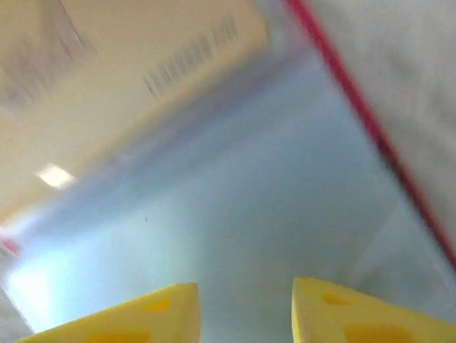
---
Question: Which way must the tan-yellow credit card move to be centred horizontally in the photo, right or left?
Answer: Right

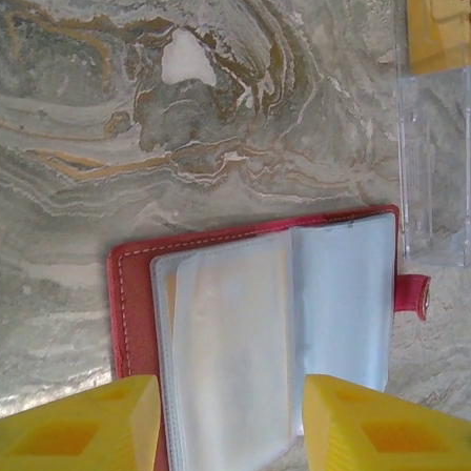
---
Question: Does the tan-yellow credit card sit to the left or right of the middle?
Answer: Right

